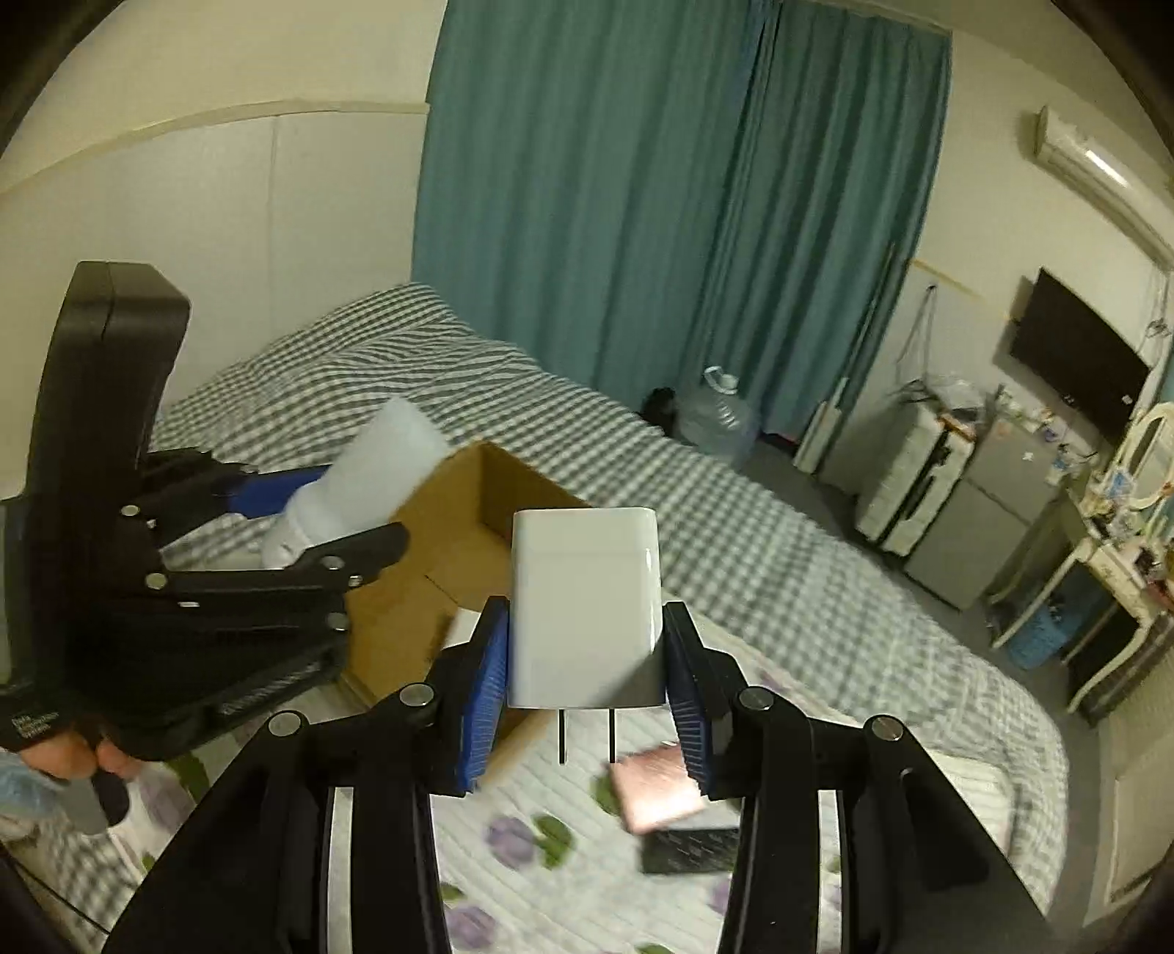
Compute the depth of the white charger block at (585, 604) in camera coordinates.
10.9 cm.
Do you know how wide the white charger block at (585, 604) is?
3.7 cm.
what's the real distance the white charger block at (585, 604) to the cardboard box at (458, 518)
31.7 cm.
